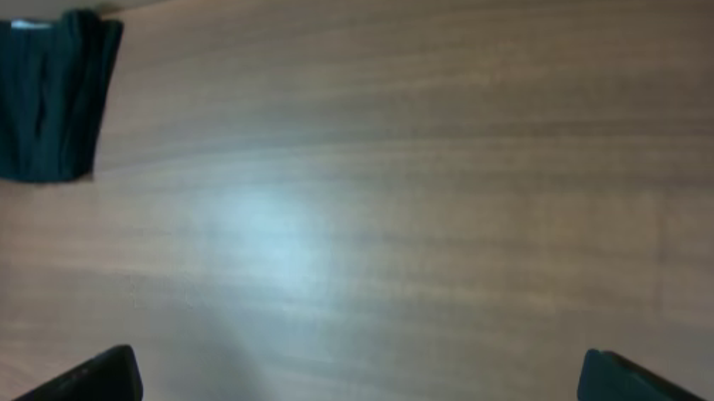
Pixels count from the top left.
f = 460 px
In the comparison between the spot at pixel (87, 260) and the spot at pixel (689, 245), the closer to the camera is the spot at pixel (689, 245).
From the viewpoint of this photo, the spot at pixel (346, 112) is 48 cm away.
Of the two, the spot at pixel (95, 68) and the spot at pixel (384, 31), the farther is the spot at pixel (95, 68).
